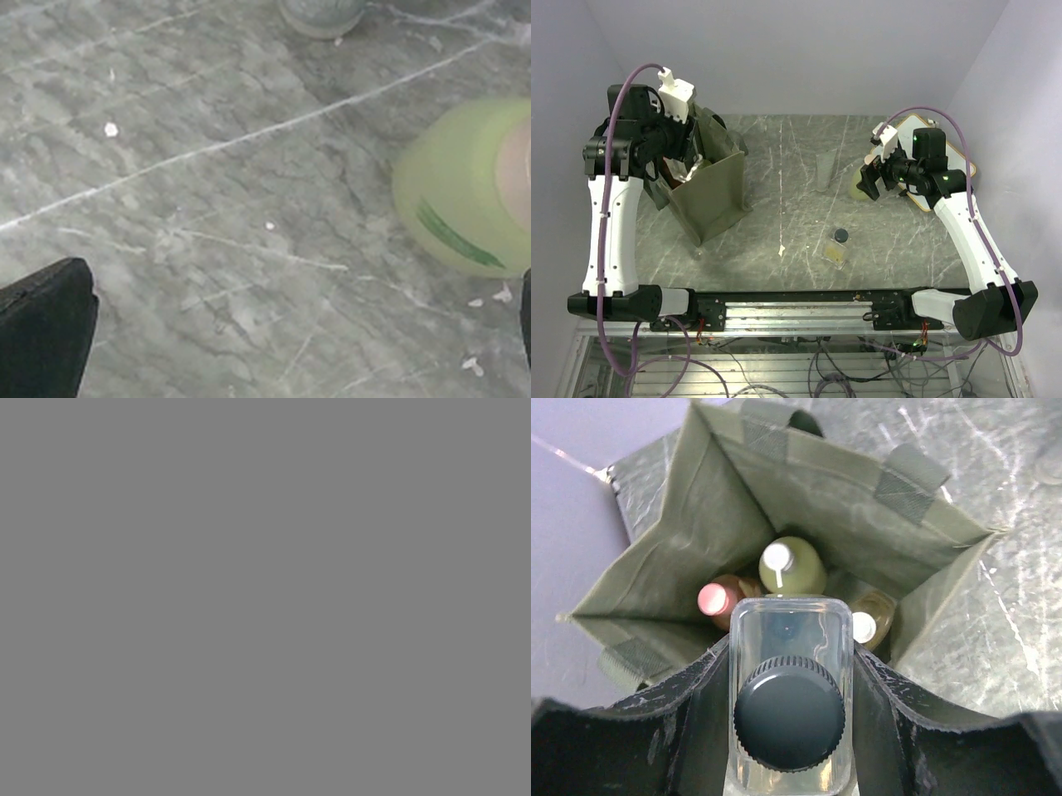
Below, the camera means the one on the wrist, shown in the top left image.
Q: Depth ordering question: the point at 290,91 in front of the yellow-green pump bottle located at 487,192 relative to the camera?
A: no
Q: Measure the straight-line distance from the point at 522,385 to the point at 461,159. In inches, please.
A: approximately 6.8 inches
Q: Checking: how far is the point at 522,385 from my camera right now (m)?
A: approximately 0.379 metres
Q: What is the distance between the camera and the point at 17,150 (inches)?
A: approximately 15.4 inches
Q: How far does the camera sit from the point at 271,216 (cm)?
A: approximately 38.8 centimetres
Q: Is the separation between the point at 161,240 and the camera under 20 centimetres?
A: no
